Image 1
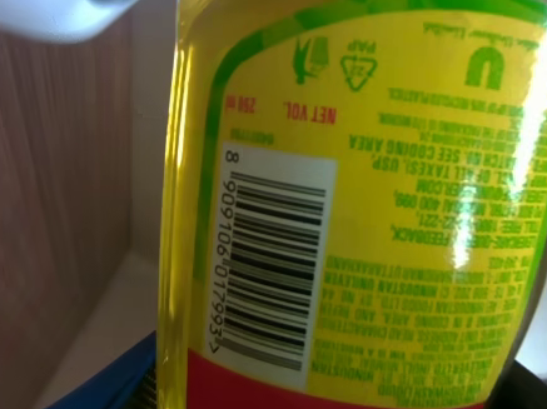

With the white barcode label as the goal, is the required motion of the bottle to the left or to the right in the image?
left
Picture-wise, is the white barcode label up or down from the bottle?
down
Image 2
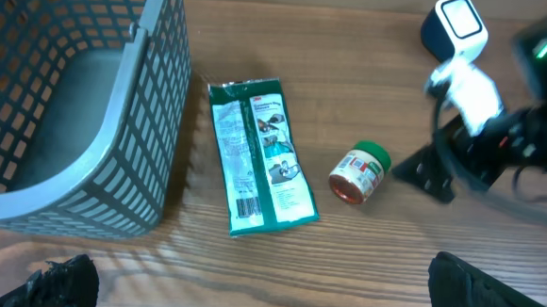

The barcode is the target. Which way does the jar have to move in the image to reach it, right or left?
left
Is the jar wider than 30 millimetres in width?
yes
